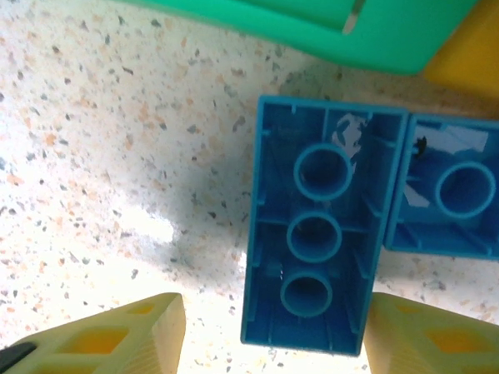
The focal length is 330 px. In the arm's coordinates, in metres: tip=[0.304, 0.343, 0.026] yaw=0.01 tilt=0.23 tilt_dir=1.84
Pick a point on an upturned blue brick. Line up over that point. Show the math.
Upturned blue brick: pixel (310, 234)
Where the gripper would land: (273, 298)
Gap right in the image ≈ 0.010 m
Gap up in the image ≈ 0.020 m
Image right, in the arm's axes = (cos(yaw), sin(yaw)) = (cos(0.01), sin(0.01)) = (1.000, 0.010)
Image up, in the arm's axes = (-sin(yaw), cos(yaw)) = (-0.010, 1.000)
Move = gap right × image right + gap up × image up = 0.010 × (1.000, 0.010) + 0.020 × (-0.010, 1.000) = (0.010, 0.020) m
New position = tip + move = (0.304, 0.343) + (0.010, 0.020) = (0.314, 0.363) m
Length of the move = √(0.010² + 0.020²) = 0.022 m
Already lined up (within 0.02 m)? 0.022 ≥ 0.02, so no
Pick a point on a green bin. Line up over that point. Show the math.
Green bin: pixel (274, 9)
Where the gripper would land: (273, 298)
Gap right in the image ≈ 0.002 m
Gap up in the image ≈ 0.073 m
Image right, in the arm's axes = (cos(yaw), sin(yaw)) = (cos(0.01), sin(0.01)) = (1.000, 0.010)
Image up, in the arm's axes = (-sin(yaw), cos(yaw)) = (-0.010, 1.000)
Move = gap right × image right + gap up × image up = 0.002 × (1.000, 0.010) + 0.073 × (-0.010, 1.000) = (0.001, 0.073) m
New position = tip + move = (0.304, 0.343) + (0.001, 0.073) = (0.305, 0.416) m
Length of the move = √(0.001² + 0.073²) = 0.073 m
Already lined up (within 0.02 m)? 0.073 ≥ 0.02, so no
